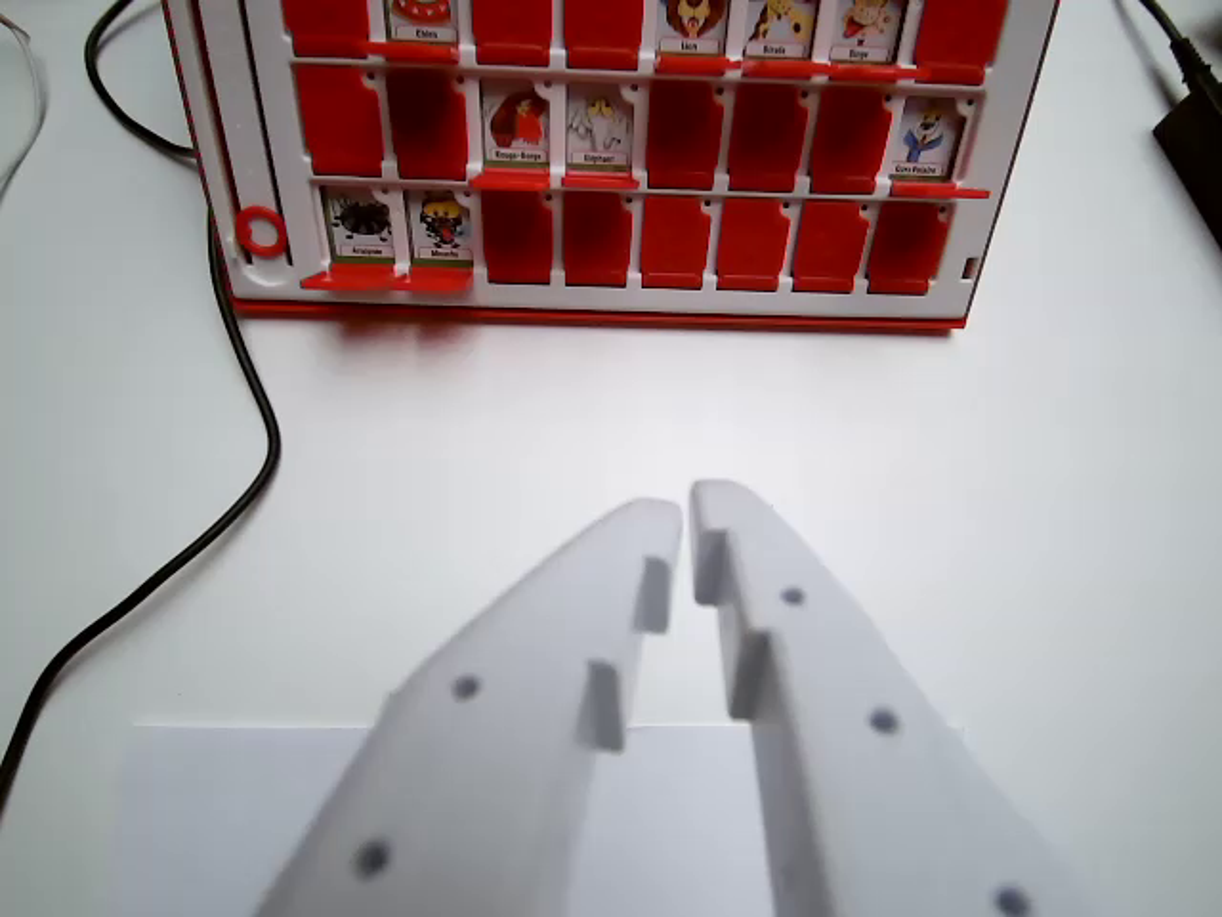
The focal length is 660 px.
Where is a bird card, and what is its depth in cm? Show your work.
Position in the image: (516, 109)
Endpoints: (484, 124), (547, 124)
Size in pixels = 547 - 484 = 63 px
True size ≈ 2.3 cm
Depth = focal length * true size / size in pixels = 660 * 2.3 / 63 = 24.1 cm
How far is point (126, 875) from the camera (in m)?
0.207
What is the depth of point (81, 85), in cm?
31.1
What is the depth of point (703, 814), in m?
0.223
